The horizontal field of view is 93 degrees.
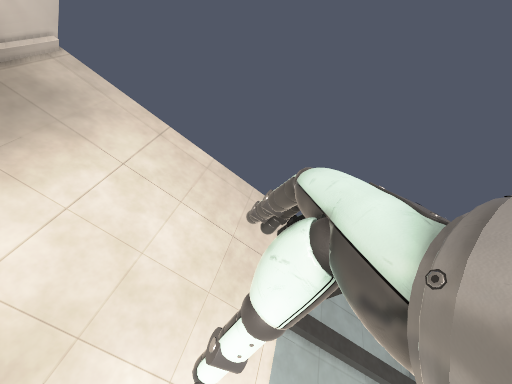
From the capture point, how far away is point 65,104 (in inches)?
63.19

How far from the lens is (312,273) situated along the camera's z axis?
0.278ft

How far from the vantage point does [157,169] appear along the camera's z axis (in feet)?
5.689

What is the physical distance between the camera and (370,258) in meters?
0.064

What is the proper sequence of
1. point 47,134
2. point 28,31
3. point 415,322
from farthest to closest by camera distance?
point 28,31 > point 47,134 > point 415,322

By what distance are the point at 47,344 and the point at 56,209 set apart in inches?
24.38

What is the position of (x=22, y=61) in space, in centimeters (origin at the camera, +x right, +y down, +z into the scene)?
(-155.2, -86.8, 160.2)

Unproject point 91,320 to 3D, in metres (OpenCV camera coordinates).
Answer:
(-0.735, 0.575, 1.077)

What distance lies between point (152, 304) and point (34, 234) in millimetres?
644

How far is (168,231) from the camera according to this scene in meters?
1.519

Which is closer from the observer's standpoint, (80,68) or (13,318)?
(13,318)

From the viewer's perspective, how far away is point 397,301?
5.5 cm

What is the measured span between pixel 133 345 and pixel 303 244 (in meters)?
1.365

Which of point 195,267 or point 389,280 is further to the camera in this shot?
point 195,267

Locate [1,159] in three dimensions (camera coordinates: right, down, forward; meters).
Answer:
(-1.293, -0.165, 1.224)

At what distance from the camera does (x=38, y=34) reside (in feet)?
5.480

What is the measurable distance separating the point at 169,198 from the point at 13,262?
80.8cm

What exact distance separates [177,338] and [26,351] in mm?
583

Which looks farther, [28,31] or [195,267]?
[28,31]

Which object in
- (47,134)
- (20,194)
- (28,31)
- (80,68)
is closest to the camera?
(20,194)

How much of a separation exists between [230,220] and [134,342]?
953 mm

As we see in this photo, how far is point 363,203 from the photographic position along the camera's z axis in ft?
0.261

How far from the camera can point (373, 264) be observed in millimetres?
62
